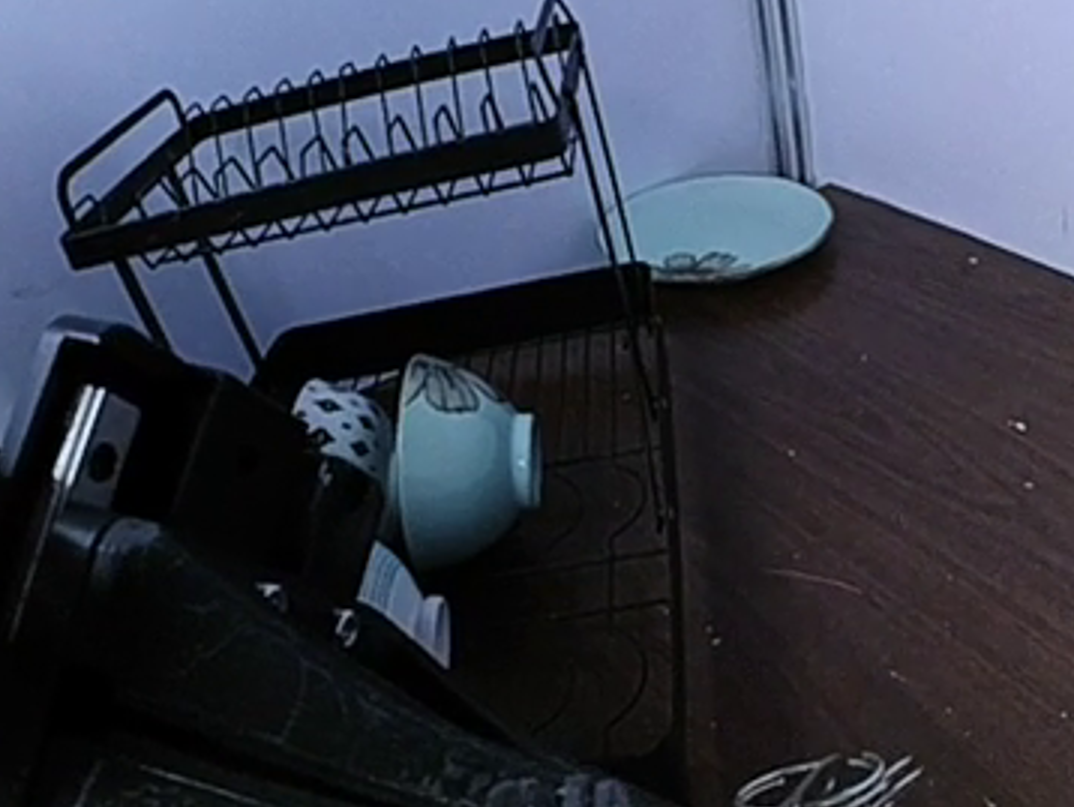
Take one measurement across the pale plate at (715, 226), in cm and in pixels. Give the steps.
True span: about 16.8 cm
Edge pixels: (633, 237), (830, 219)
Span in pixels = sqrt((830 - 633)^2 + (237 - 219)^2) = 198 px
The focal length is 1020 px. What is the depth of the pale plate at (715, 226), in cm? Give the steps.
Depth = focal length * true span / span in pixels = 1020 * 16.8 / 198 = 86.5 cm
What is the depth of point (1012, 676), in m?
0.408
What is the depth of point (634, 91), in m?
0.888
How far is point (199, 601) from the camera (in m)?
0.114
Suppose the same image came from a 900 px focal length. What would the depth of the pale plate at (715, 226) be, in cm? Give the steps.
Depth = focal length * true span / span in pixels = 900 * 16.8 / 198 = 76.4 cm
